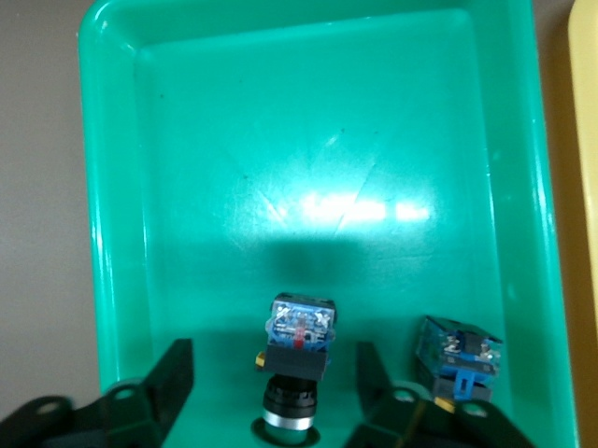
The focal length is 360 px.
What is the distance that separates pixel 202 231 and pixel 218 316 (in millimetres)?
54

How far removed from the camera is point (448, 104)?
0.22 m

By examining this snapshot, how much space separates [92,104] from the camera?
20.1 centimetres

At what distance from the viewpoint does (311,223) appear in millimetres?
219

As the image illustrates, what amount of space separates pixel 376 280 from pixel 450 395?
70mm

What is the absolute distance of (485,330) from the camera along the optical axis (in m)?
0.21

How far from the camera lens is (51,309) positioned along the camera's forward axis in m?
0.23

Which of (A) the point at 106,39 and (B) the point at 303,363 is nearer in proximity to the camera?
(B) the point at 303,363

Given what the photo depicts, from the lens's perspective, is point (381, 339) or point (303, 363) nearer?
point (303, 363)

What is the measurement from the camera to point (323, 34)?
222 millimetres

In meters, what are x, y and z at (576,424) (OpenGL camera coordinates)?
(0.143, -0.103, -0.186)

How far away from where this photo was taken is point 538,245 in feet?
0.62

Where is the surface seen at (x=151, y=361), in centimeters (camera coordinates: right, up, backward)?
(-9.2, -8.4, -22.1)

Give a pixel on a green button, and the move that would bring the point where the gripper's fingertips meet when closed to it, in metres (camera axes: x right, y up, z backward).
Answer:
[297,374], offset (0.009, -0.018, -0.024)

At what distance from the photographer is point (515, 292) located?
0.20 meters

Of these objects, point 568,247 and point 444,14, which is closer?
point 568,247

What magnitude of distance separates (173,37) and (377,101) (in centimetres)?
13.4

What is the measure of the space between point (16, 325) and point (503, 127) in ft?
1.05
